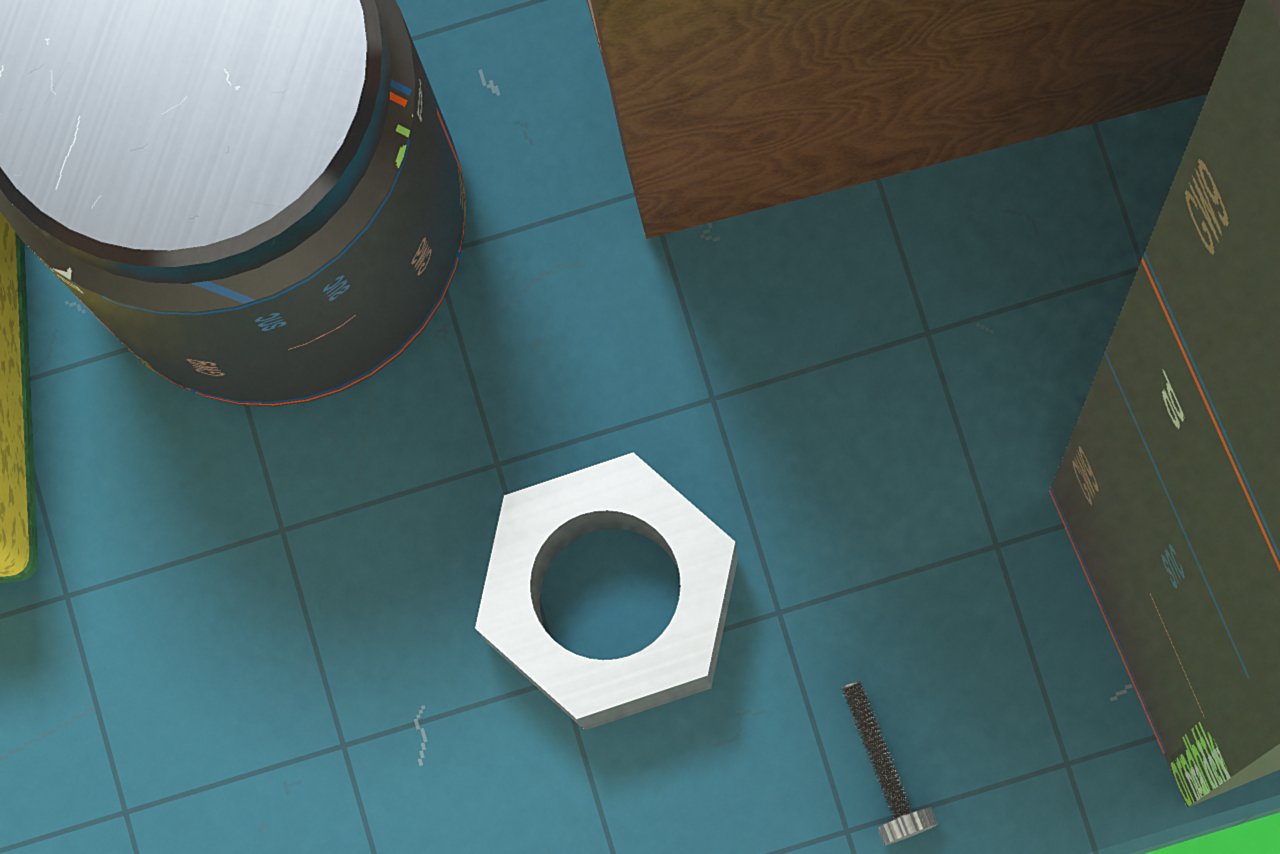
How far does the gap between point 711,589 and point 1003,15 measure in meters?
0.108

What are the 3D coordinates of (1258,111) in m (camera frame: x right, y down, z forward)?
(0.058, -0.029, 0.329)

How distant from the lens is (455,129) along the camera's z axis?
0.607 metres

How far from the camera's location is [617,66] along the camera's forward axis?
498mm

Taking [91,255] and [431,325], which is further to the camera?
[431,325]

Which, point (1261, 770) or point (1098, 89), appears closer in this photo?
point (1261, 770)

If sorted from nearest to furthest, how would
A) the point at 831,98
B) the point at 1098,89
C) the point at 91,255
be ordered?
the point at 91,255
the point at 831,98
the point at 1098,89

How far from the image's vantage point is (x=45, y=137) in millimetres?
504

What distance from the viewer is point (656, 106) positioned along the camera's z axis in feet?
1.716

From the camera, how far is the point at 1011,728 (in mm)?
584

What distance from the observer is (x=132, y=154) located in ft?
1.649

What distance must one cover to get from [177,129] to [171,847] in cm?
14.1

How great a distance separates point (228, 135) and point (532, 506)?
9.9 cm

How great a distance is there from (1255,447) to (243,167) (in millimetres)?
169

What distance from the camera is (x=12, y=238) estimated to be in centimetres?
59.7

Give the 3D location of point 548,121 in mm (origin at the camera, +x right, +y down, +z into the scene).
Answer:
(-16, -53, 606)

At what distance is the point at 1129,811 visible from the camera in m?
0.580
